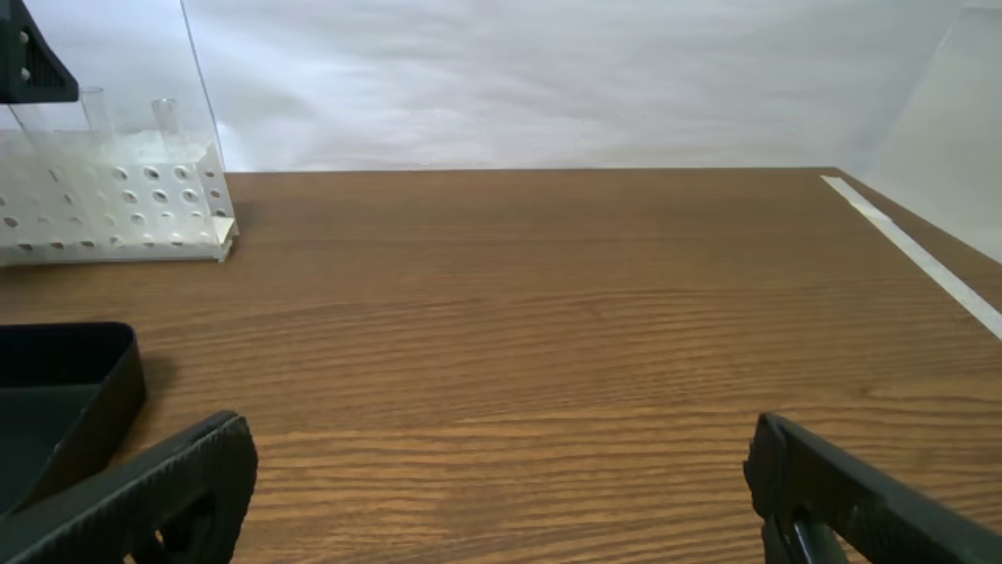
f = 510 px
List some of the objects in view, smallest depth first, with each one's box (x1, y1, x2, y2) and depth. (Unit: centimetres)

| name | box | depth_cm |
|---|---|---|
| black plastic tray | [0, 323, 146, 517] | 30.4 |
| white test tube rack | [0, 89, 238, 266] | 39.1 |

